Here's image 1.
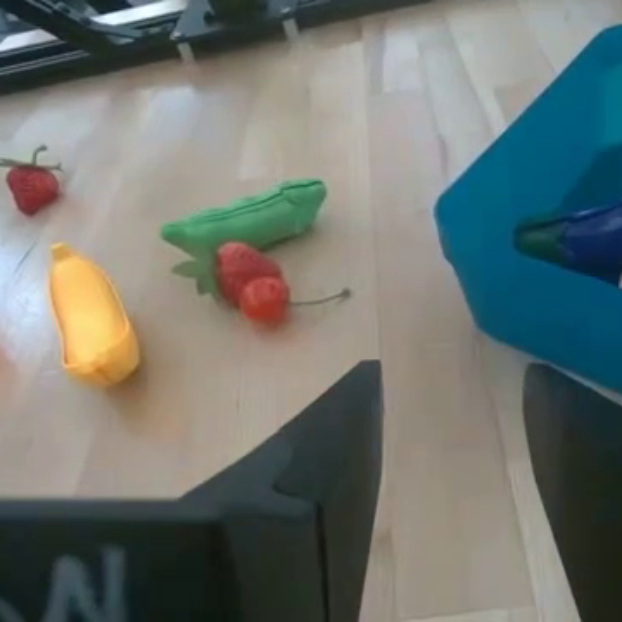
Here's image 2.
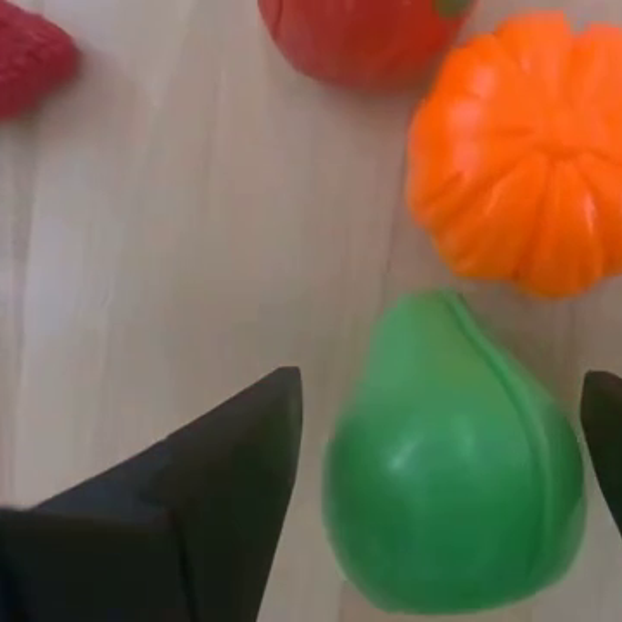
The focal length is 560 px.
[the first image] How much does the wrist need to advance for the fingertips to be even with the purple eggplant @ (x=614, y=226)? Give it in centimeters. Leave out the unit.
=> 15.9
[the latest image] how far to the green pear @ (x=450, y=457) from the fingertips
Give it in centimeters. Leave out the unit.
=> 1.9
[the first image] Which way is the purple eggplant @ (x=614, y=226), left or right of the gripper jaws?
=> right
